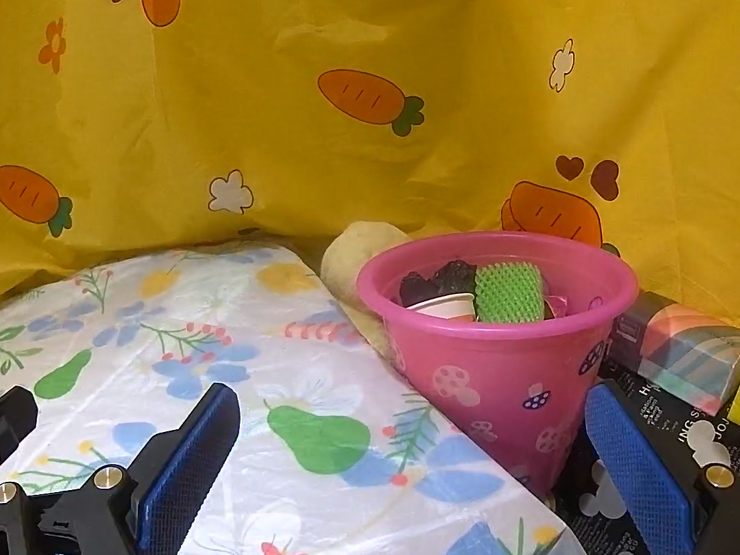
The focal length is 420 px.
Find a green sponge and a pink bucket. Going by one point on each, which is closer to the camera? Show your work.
Green sponge: at (506, 290), depth ≈ 37.0 cm
Pink bucket: at (514, 385), depth ≈ 28.4 cm
Compare the depths: 28.4 < 37.0
Answer: pink bucket
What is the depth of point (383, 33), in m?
0.559
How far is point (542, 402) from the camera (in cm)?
29.5
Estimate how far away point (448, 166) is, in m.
0.670
